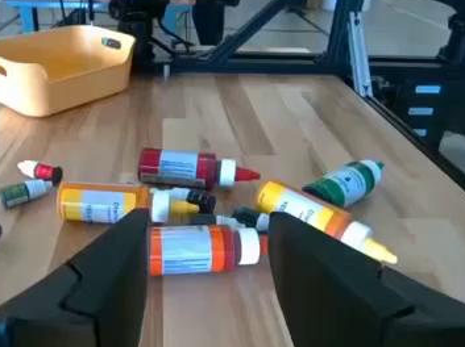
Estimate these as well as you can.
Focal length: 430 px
**Along the gripper frame's vertical axis, how far is the white label at pixel (194, 249) from where the gripper points in centimetres?**
down by 11 centimetres

**Tell me how much farther the gripper must advance to line up with the white label at pixel (194, 249). Give it in centimetres.**
17 centimetres

